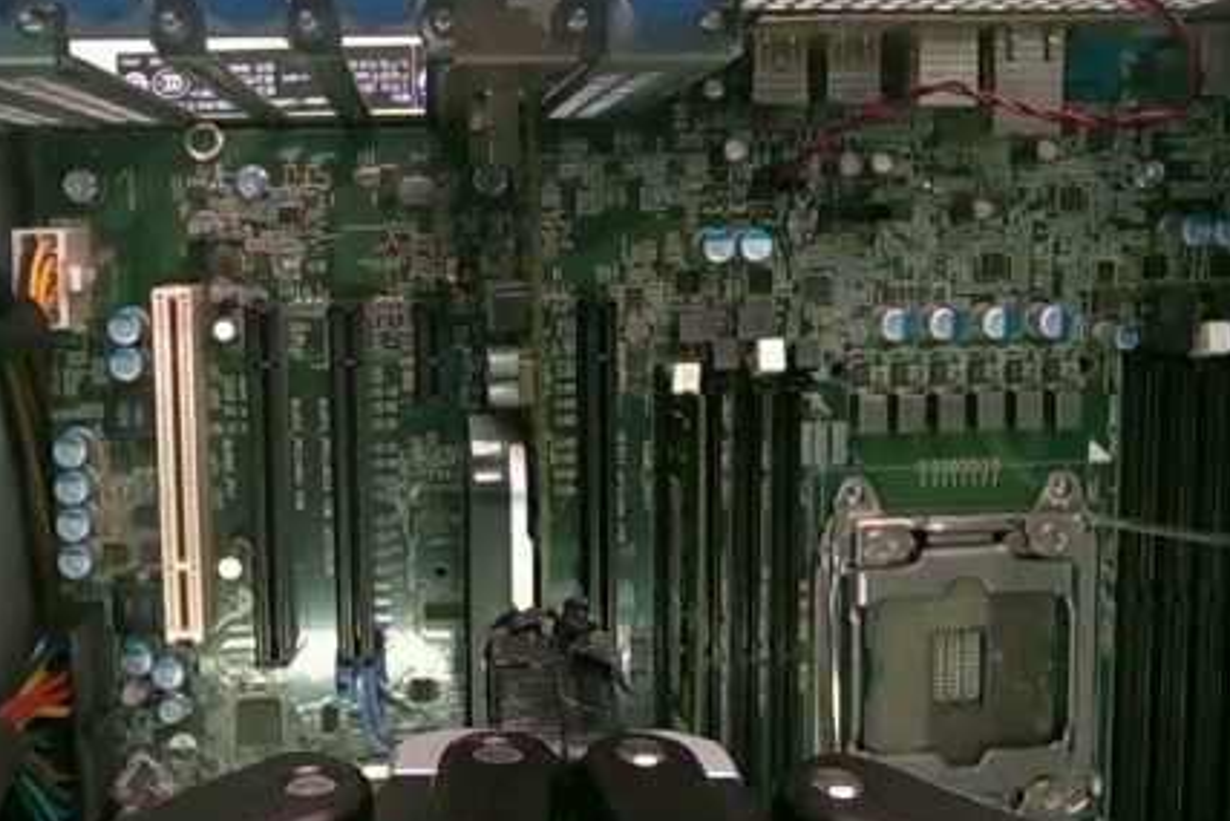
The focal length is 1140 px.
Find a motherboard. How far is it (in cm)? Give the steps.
Position in the image: (741, 381)
Edges: (53, 419), (1125, 429)
Size in the image = √((1125 - 53)² + (429 - 419)²) = 1072 px
Physical size ≈ 27.5 cm
Distance = focal length · physical size / size in the image = 1140 · 27.5 / 1072 = 29.2 cm
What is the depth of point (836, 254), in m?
0.288
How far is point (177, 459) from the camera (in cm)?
27.2
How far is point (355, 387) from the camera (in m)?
0.283
